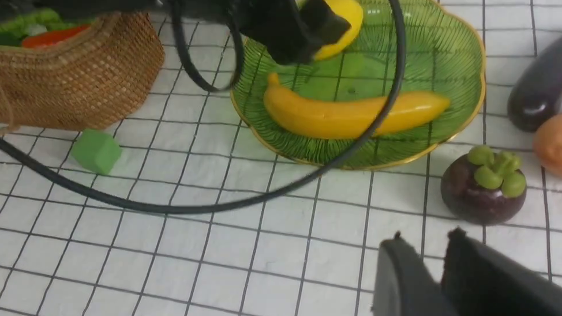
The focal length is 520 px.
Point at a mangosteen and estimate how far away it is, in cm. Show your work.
Pixel: (484, 180)
Edge pixels: (474, 223), (493, 152)
Apparent span = √((493 − 474)² + (223 − 152)²) = 73 px
True span ≈ 6.1 cm
Depth = focal length × true span / apparent span = 520 × 6.1 / 73 = 43.5 cm
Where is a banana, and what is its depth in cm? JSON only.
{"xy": [315, 119], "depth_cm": 51.5}
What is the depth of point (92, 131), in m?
0.58
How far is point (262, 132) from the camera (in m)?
0.55
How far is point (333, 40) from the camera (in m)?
0.39
